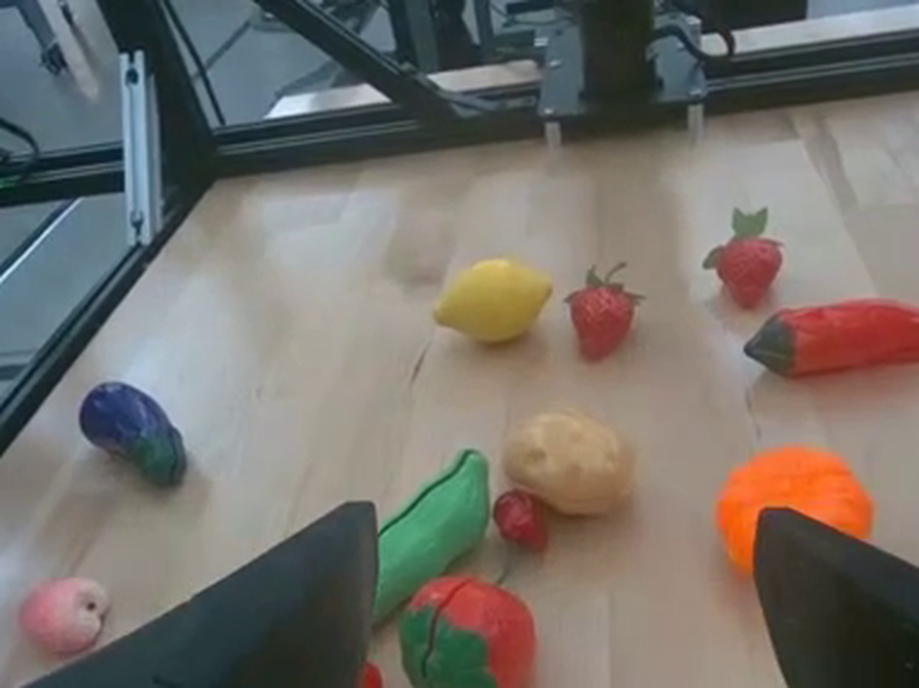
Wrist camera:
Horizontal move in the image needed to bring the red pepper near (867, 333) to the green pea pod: left.
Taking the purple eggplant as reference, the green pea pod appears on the right side in the photo.
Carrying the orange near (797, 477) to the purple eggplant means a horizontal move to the left in the frame.
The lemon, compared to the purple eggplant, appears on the right side in the image.
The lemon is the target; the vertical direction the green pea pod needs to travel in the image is up.
